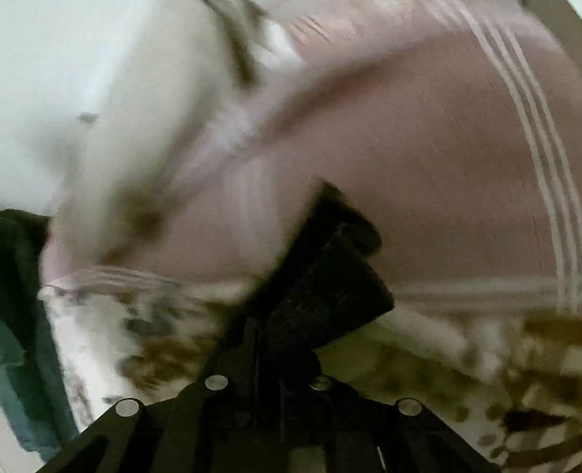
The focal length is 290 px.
Depth estimate for the spot at pixel (112, 229), please. Report lengths in cm. A rough figure will do.
Answer:
23 cm
How far does the spot at pixel (477, 364) lie from the point of view of this shot? Report lengths in cm. A rough figure will do.
Answer:
10 cm
In this image, which is closer: the spot at pixel (107, 252) or the spot at pixel (459, 178)?
Answer:
The spot at pixel (459, 178)
Need to know if the spot at pixel (147, 166) is further from the camera than the spot at pixel (196, 82).
Answer:
Yep
